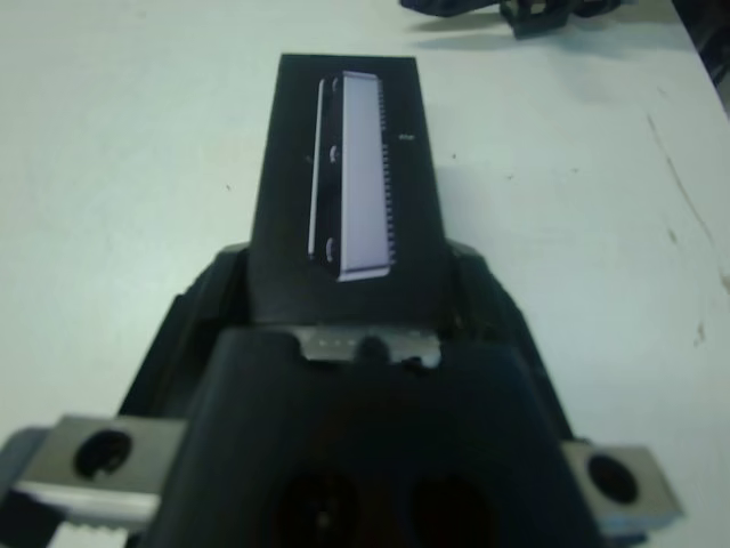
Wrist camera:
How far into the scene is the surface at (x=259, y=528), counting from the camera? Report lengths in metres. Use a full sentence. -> The distance from the camera to the surface at (x=259, y=528) is 0.037 m.
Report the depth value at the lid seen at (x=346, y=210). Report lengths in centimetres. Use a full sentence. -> The camera is separated from the lid seen at (x=346, y=210) by 10.0 cm.
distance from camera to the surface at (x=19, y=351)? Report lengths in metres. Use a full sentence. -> Along the camera's viewing axis, the surface at (x=19, y=351) is 0.160 m out.
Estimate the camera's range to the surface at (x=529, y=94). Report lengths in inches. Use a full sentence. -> The camera is separated from the surface at (x=529, y=94) by 8.1 in.
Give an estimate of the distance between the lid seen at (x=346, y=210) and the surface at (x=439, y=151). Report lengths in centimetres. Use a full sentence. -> The direct distance between the lid seen at (x=346, y=210) and the surface at (x=439, y=151) works out to 11.9 cm.
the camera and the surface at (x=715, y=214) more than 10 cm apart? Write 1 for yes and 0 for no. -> 1
